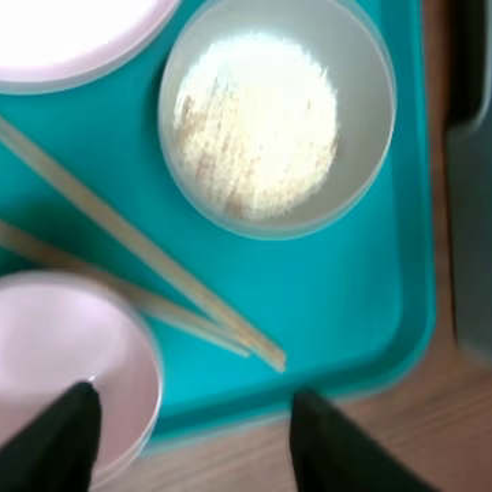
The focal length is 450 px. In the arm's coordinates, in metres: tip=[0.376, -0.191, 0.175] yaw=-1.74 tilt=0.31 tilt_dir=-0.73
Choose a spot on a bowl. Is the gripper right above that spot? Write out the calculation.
Bowl: pixel (41, 332)
Spot straight below the gripper: (146, 247)
Gap right in the picture ~ -0.062 m
Gap up in the picture ~ -0.049 m
Picture right, in the arm's axes = (cos(yaw), sin(yaw)) = (cos(-1.74), sin(-1.74)) = (-0.168, -0.986)
Picture up, in the arm's axes = (-sin(yaw), cos(yaw)) = (0.986, -0.168)
Move = gap right * picture right + gap up * picture up = -0.062 * (-0.168, -0.986) + (-0.049) * (0.986, -0.168) = (-0.038, 0.069) m
Target = tip + move = (0.376, -0.191) + (-0.038, 0.069) = (0.338, -0.122) m
Distance to move = sqrt((-0.038)**2 + 0.069**2) = 0.079 m
Lined up (within 0.02 m)? 0.079 >= 0.02, so no
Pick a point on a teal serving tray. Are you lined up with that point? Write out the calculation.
Teal serving tray: pixel (334, 289)
Spot straight below the gripper: (146, 247)
Gap right in the picture ~ 0.122 m
Gap up in the picture ~ -0.031 m
Picture right, in the arm's axes = (cos(yaw), sin(yaw)) = (cos(-1.74), sin(-1.74)) = (-0.168, -0.986)
Picture up, in the arm's axes = (-sin(yaw), cos(yaw)) = (0.986, -0.168)
Move = gap right * picture right + gap up * picture up = 0.122 * (-0.168, -0.986) + (-0.031) * (0.986, -0.168) = (-0.051, -0.115) m
Target = tip + move = (0.376, -0.191) + (-0.051, -0.115) = (0.325, -0.306) m
Distance to move = sqrt((-0.051)**2 + (-0.115)**2) = 0.126 m
Lined up (within 0.02 m)? 0.126 >= 0.02, so no
